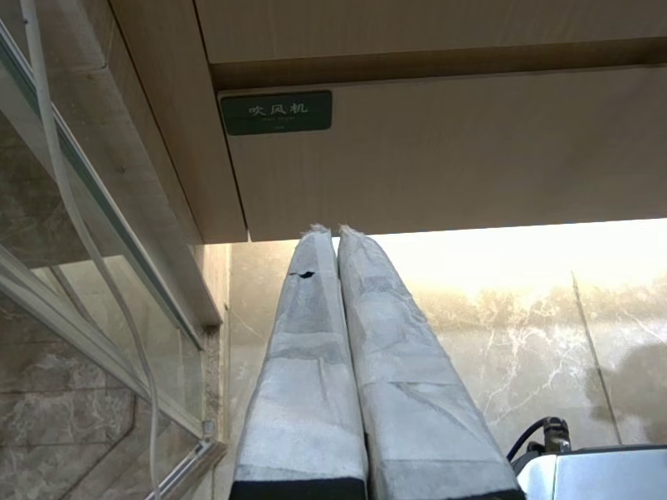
<question>How far is point x=502, y=295 beyond point x=108, y=49 as seen from the camera? Measure in m.</question>
<answer>About 0.467 meters.</answer>
<question>From where this photo was taken, how far away is point x=61, y=21? Measure in m.</question>
<answer>About 0.292 meters.</answer>
<question>Say how far point x=499, y=330 is from point x=607, y=294. Measure in m.</question>
<answer>About 0.175 meters.</answer>
<question>Report the point-to-point distance between point x=61, y=21 and point x=174, y=255. Measure in m.</question>
<answer>About 0.298 meters.</answer>
<question>depth check: point x=607, y=294 beyond point x=56, y=259?</question>
<answer>Yes.</answer>
<question>Range to point x=174, y=255? Measure in m.</question>
<answer>About 0.557 meters.</answer>
